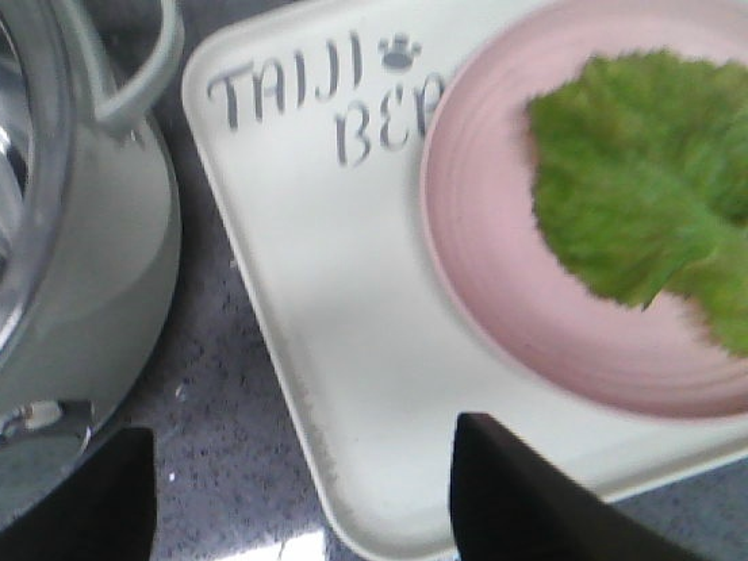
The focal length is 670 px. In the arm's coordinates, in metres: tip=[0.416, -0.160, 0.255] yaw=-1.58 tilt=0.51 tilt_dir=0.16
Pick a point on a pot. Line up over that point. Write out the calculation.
Pot: pixel (31, 237)
Spot straight below the gripper: (329, 416)
Offset right in the image ≈ -0.082 m
Offset up in the image ≈ 0.056 m
Image right, in the arm's axes = (cos(yaw), sin(yaw)) = (cos(-1.58), sin(-1.58)) = (-0.009, -1.000)
Image up, in the arm's axes = (-sin(yaw), cos(yaw)) = (1.000, -0.009)
Move = offset right · image right + offset up · image up = -0.082 · (-0.009, -1.000) + 0.056 · (1.000, -0.009) = (0.057, 0.081) m
Target = tip + move = (0.416, -0.160) + (0.057, 0.081) = (0.473, -0.079) m
Distance to move = √(0.057² + 0.081²) = 0.099 m
Lined up before the move (within 0.02 m)? 0.099 ≥ 0.02, so no
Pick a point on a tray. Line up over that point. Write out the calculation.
Tray: pixel (310, 100)
Spot straight below the gripper: (329, 416)
Offset right in the image ≈ -0.009 m
Offset up in the image ≈ 0.153 m
Image right, in the arm's axes = (cos(yaw), sin(yaw)) = (cos(-1.58), sin(-1.58)) = (-0.009, -1.000)
Image up, in the arm's axes = (-sin(yaw), cos(yaw)) = (1.000, -0.009)
Move = offset right · image right + offset up · image up = -0.009 · (-0.009, -1.000) + 0.153 · (1.000, -0.009) = (0.153, 0.008) m
Target = tip + move = (0.416, -0.160) + (0.153, 0.008) = (0.569, -0.152) m
Distance to move = √(0.153² + 0.008²) = 0.153 m
Lined up before the move (within 0.02 m)? 0.153 ≥ 0.02, so no
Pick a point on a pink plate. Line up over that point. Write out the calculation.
Pink plate: pixel (641, 361)
Spot straight below the gripper: (329, 416)
Offset right in the image ≈ 0.136 m
Offset up in the image ≈ 0.025 m
Image right, in the arm's axes = (cos(yaw), sin(yaw)) = (cos(-1.58), sin(-1.58)) = (-0.009, -1.000)
Image up, in the arm's axes = (-sin(yaw), cos(yaw)) = (1.000, -0.009)
Move = offset right · image right + offset up · image up = 0.136 · (-0.009, -1.000) + 0.025 · (1.000, -0.009) = (0.024, -0.136) m
Target = tip + move = (0.416, -0.160) + (0.024, -0.136) = (0.440, -0.296) m
Distance to move = √(0.024² + (-0.136)²) = 0.138 m
Lined up before the move (within 0.02 m)? 0.138 ≥ 0.02, so no
